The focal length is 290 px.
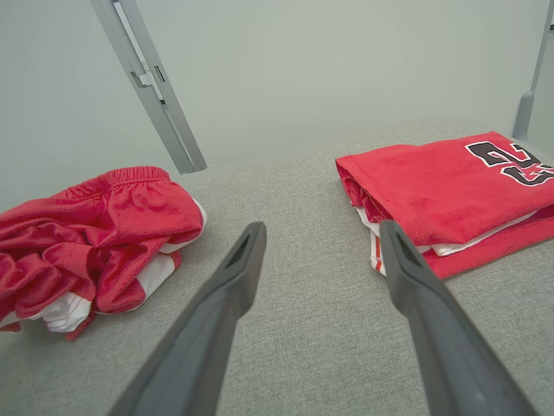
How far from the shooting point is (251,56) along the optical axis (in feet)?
2.151

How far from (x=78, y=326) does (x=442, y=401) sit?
11.26 inches

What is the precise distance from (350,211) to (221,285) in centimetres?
23.1

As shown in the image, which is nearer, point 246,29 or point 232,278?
point 232,278

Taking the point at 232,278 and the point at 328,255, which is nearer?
the point at 232,278

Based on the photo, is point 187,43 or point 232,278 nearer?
point 232,278

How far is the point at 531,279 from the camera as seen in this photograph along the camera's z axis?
0.626 ft

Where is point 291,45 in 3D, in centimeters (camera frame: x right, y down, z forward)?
(3.4, -36.9, 64.5)

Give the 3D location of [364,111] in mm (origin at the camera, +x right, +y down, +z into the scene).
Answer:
(232, -255, 735)

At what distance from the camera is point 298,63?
0.666 metres

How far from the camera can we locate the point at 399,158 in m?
0.289

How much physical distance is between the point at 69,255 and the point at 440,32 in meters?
0.819

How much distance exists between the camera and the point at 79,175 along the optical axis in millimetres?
794

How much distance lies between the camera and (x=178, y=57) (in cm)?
65.4

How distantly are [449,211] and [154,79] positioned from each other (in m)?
0.685

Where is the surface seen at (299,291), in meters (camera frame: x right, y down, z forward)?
(0.019, 0.068, 0.233)

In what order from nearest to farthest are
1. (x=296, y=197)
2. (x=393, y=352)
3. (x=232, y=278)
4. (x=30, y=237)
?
(x=232, y=278) → (x=393, y=352) → (x=30, y=237) → (x=296, y=197)

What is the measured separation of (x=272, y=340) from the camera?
0.208m

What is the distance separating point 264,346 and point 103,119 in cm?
72.2

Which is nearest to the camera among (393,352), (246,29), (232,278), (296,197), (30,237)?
(232,278)

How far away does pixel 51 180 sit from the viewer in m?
0.800

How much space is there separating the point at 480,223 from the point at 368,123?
1.970 feet

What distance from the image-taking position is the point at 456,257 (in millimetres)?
209
